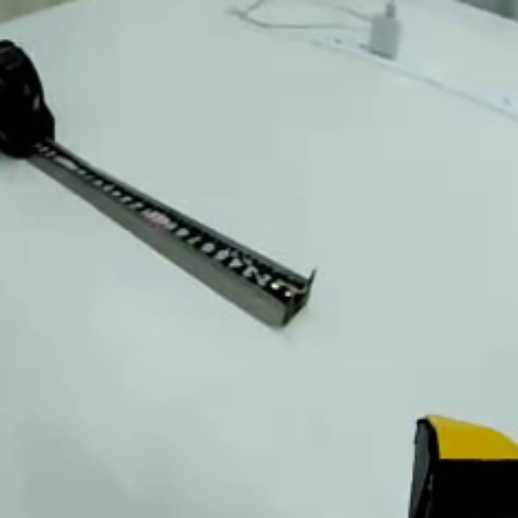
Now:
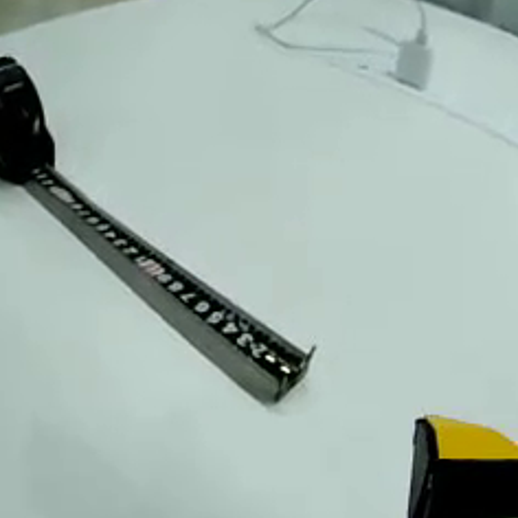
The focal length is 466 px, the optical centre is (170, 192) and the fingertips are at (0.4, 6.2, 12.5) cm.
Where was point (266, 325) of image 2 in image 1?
[268, 258]
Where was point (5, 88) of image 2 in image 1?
[6, 67]
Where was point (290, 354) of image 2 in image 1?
[293, 280]
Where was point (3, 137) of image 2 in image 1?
[4, 115]
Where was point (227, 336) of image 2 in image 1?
[233, 270]
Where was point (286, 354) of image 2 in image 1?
[289, 280]
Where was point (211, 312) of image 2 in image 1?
[217, 251]
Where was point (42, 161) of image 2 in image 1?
[43, 135]
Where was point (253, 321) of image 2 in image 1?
[256, 255]
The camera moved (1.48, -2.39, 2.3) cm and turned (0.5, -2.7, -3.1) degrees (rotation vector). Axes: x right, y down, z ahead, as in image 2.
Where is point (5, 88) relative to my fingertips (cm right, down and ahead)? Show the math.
In image 1: (6, 67)
Lens distortion: large, but it has little effect on this depth
Without the rotation = (6, 67) rotated by (-0.5, 2.7, 3.1) degrees = (37, 65)
Disparity in x = 37 - 5 = 32 px
Pixels from centre = 37 - 170 = -133 px
Depth = (focal length * move right - pixels from centre * move ahead) / disparity = (466 * 1.48 - (-133) * 2.3) / 32 = (689.68 - (-305.9)) / 32 = 995.58 / 32 = 31.1 cm
Right of the camera ~ -11.7 cm
Down from the camera ~ -7.4 cm
From the fingertips = (right, down, depth) - fingertips = (-11.7, -7.4, 31.1) - (0.4, 6.2, 12.5) = (-12.1, -13.6, 18.6) cm
Between the fingers? no
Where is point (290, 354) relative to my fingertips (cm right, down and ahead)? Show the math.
In image 1: (293, 280)
Lens distortion: too large to triangulate
Depth by eye ~ 20.4 cm
Right of the camera ~ 5.6 cm
Down from the camera ~ 7.6 cm
From the fingertips = (right, down, depth) - fingertips = (5.6, 7.6, 20.4) - (0.4, 6.2, 12.5) = (5.2, 1.4, 7.9) cm
Between the fingers? no
